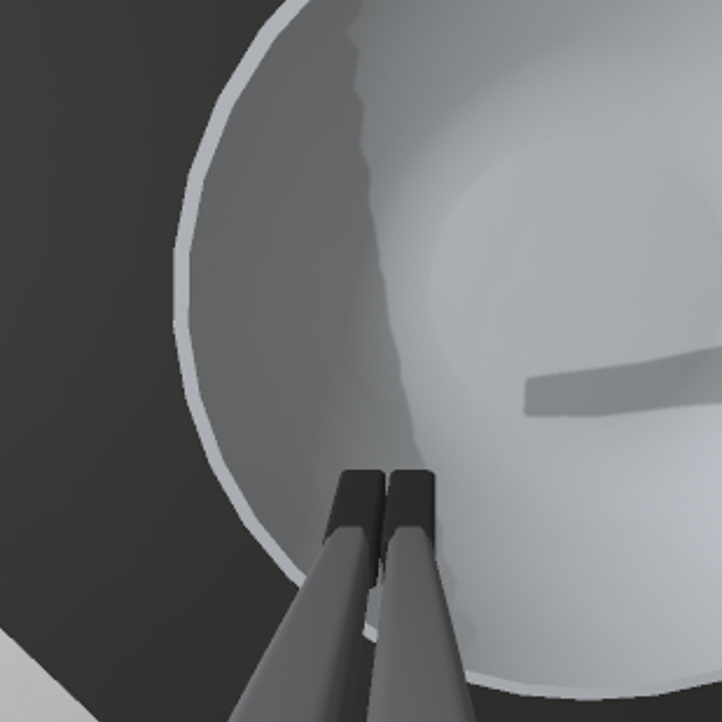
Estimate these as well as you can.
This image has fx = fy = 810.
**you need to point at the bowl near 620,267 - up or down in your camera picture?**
Camera frame says up.

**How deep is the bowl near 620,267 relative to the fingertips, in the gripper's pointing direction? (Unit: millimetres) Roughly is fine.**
42 mm ahead.

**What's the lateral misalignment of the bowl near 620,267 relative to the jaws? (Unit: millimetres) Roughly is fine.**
Estimate: 55 mm to the right.

